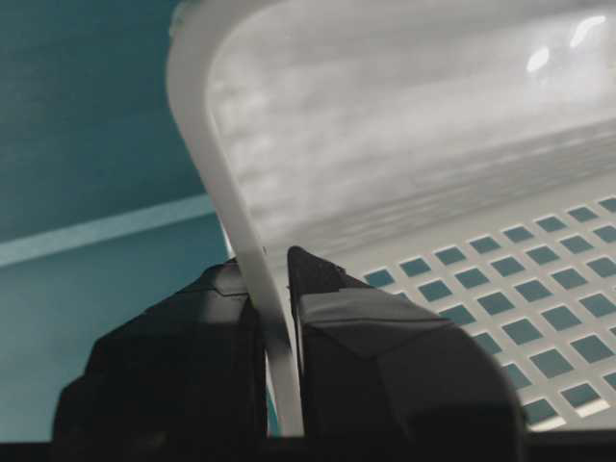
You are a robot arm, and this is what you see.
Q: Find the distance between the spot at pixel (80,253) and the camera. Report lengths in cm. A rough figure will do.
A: 35 centimeters.
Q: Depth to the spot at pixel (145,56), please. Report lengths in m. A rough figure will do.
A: 0.32 meters.
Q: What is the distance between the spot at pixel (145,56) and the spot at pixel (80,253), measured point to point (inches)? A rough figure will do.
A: 5 inches.
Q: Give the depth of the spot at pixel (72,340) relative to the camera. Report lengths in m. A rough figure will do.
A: 0.36 meters.
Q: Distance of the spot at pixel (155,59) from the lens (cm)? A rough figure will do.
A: 32 centimeters.
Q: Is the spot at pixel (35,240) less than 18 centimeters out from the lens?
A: No.
